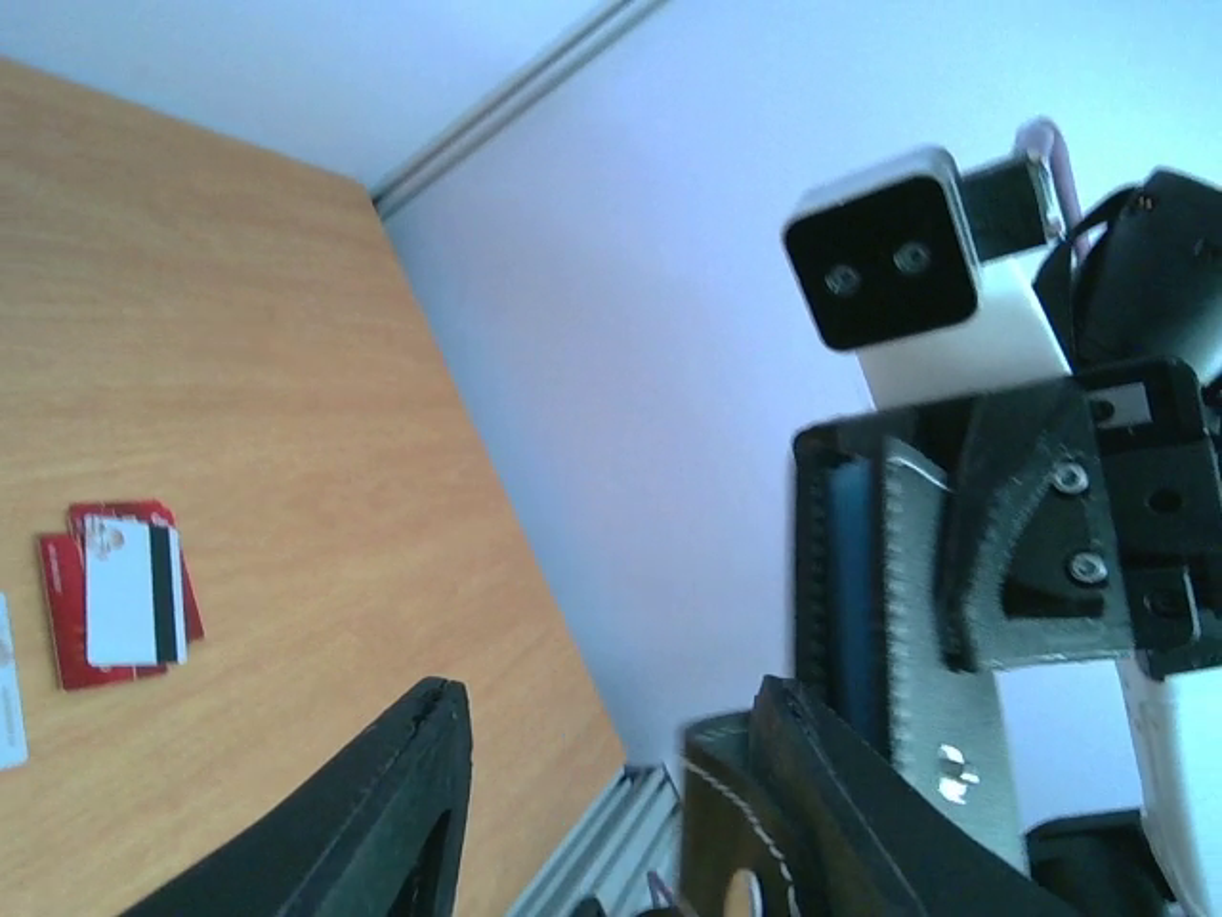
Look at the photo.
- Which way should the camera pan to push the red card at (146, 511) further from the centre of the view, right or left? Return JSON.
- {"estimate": "right"}
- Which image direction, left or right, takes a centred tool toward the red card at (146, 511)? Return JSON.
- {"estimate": "left"}
